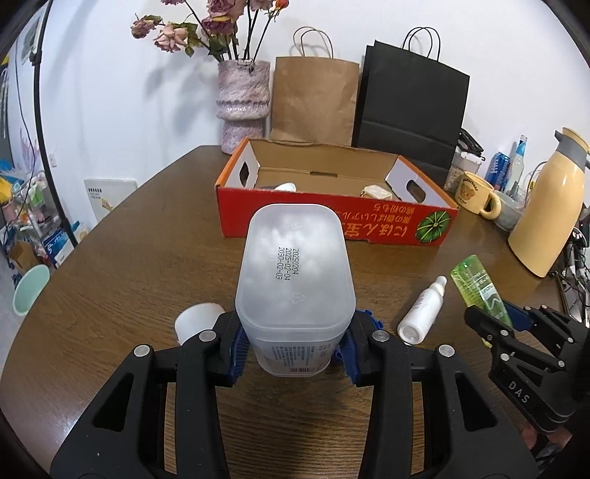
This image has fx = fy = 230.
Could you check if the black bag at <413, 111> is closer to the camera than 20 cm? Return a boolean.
False

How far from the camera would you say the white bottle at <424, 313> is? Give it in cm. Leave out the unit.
17.1

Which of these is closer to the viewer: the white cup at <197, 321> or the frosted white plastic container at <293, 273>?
frosted white plastic container

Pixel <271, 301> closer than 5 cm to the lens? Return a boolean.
False

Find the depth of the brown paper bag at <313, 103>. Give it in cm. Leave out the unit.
46.2

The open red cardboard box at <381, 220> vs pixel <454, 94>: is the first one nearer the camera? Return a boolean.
True

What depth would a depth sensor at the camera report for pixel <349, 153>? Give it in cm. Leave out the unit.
42.7

